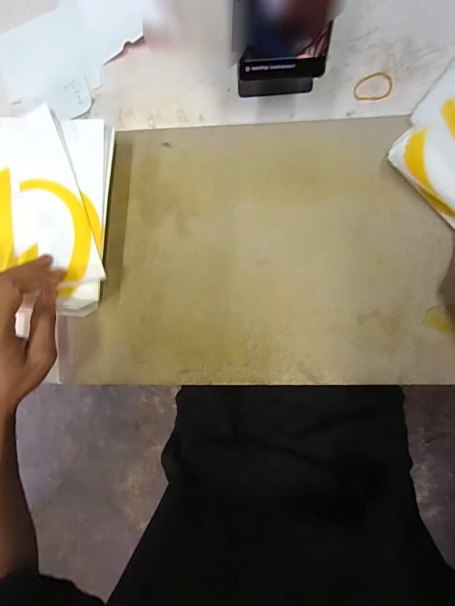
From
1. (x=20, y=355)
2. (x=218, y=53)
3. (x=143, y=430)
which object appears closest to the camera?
(x=20, y=355)

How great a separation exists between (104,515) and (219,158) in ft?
4.395

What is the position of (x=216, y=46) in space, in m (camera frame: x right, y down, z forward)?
(-0.011, -0.270, 0.343)

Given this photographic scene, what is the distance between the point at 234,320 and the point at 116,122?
0.254m

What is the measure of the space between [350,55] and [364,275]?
232 mm

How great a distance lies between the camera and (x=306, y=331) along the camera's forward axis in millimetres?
355

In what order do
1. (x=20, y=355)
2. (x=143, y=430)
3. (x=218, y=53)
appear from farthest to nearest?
(x=143, y=430)
(x=218, y=53)
(x=20, y=355)

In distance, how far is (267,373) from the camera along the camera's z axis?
35.8 centimetres

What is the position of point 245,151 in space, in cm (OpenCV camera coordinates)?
(1.9, -16.1, 34.6)

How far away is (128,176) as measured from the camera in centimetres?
36.0

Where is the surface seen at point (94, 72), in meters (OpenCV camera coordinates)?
(-0.147, -0.254, 0.359)

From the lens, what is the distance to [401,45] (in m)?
0.339

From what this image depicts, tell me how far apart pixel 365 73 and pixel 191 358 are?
0.357 meters

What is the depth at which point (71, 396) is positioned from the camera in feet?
3.816

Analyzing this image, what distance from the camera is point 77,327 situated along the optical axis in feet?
1.230

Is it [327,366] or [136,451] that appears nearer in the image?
[327,366]

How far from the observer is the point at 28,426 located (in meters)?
1.126

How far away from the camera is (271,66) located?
10.87 inches

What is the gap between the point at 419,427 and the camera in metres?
1.087

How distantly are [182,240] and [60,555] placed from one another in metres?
1.415

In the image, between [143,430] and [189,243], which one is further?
[143,430]

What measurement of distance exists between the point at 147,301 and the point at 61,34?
31.1cm

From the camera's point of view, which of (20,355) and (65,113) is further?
(65,113)
